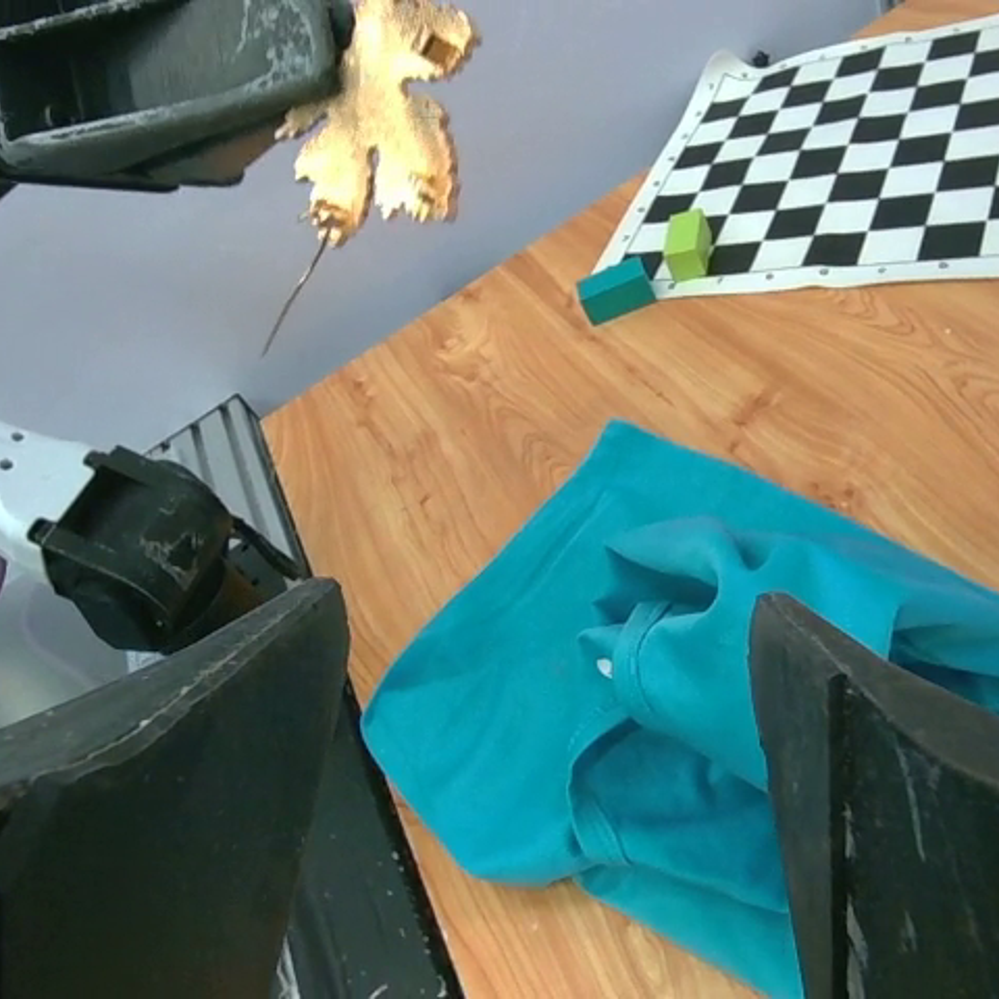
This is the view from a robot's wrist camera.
Q1. fingertips—the teal garment @ (513, 733) distance (inches)? Tell me briefly.
A1. Estimated at 10.8 in.

